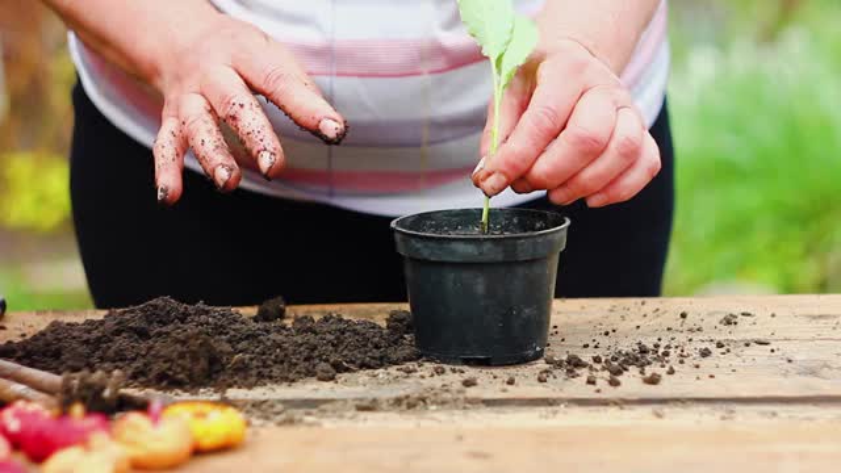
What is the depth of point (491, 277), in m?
0.955
